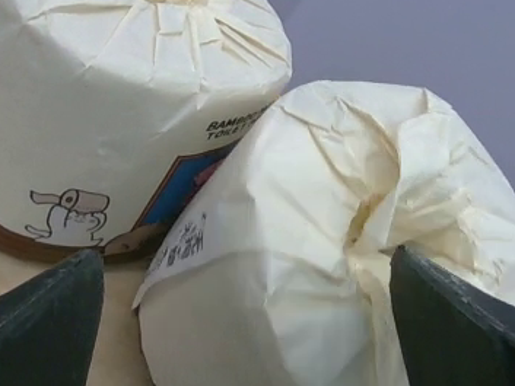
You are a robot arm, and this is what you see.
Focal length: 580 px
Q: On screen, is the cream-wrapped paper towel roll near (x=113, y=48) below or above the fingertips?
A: Above
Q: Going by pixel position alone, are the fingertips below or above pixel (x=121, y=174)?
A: Below
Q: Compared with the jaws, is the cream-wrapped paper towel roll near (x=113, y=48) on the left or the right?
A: Left
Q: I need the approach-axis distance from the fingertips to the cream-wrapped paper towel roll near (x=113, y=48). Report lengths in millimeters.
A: 58mm
